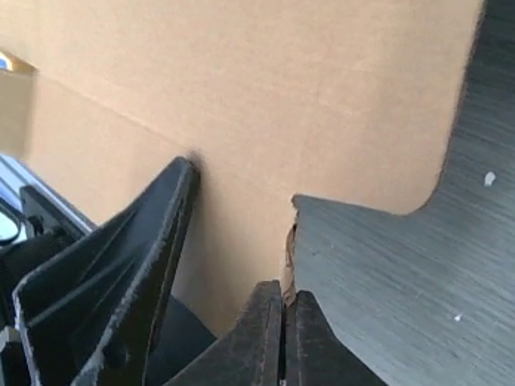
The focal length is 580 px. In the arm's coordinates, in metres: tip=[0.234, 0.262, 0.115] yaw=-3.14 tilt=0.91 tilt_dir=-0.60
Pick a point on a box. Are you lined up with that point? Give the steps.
Box: at (268, 27)
Where the gripper would land, going straight down: (484, 204)
Offset right in the picture: about -0.052 m
Offset up in the picture: about 0.061 m
Picture right, in the arm's axes = (cos(yaw), sin(yaw)) = (cos(-3.14), sin(-3.14)) = (-1.000, -0.002)
Picture up, in the arm's axes = (-sin(yaw), cos(yaw)) = (0.002, -1.000)
Move = offset right * picture right + offset up * picture up = -0.052 * (-1.000, -0.002) + 0.061 * (0.002, -1.000) = (0.052, -0.061) m
New position = tip + move = (0.234, 0.262) + (0.052, -0.061) = (0.286, 0.201) m
Distance to move = sqrt(0.052^2 + (-0.061)^2) = 0.080 m
Lined up (within 0.02 m)? 0.080 >= 0.02, so no
